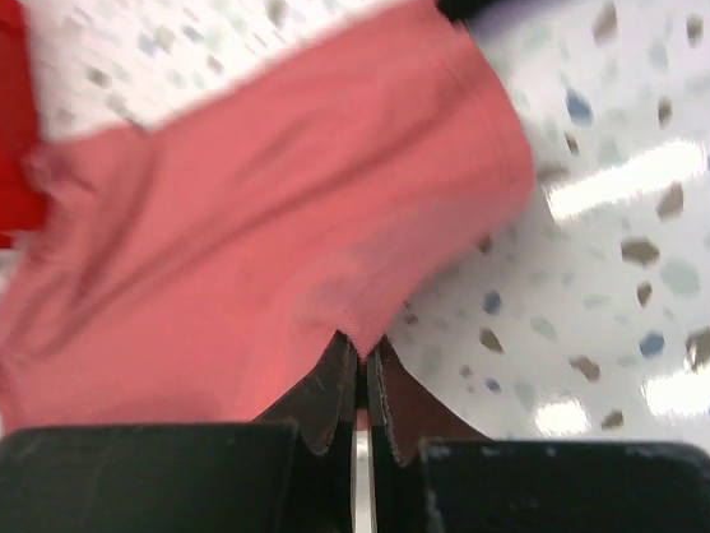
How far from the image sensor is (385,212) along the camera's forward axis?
37.2cm

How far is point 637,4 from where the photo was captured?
12.01 inches

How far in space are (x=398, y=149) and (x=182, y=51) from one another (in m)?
0.243

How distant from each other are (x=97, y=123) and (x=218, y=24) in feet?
0.563

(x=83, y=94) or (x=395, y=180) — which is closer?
(x=395, y=180)

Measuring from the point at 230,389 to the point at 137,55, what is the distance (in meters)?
0.333

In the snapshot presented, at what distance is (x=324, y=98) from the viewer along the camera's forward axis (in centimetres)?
39.5

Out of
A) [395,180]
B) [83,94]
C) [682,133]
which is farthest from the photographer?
[83,94]

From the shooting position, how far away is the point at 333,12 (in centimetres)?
39.8

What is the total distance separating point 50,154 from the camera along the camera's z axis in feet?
1.733

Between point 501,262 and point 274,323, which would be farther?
point 274,323

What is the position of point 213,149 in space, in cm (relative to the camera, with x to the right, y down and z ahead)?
(-12.4, -10.2, 44.6)

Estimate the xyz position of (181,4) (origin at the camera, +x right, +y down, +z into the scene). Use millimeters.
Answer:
(-160, -241, 469)

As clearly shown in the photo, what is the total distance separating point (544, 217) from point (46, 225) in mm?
490

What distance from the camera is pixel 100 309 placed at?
50.5 centimetres

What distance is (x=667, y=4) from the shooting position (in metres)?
0.298

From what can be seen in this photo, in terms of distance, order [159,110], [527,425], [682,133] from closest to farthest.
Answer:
1. [682,133]
2. [527,425]
3. [159,110]

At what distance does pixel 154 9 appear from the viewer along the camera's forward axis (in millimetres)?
484

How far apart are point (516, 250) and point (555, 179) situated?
5.2 centimetres

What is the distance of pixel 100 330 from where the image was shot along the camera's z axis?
506 mm

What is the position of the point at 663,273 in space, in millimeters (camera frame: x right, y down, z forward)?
(187, 4, 297)

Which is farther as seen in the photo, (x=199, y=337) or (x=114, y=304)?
(x=114, y=304)

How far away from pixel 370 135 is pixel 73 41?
0.378 m
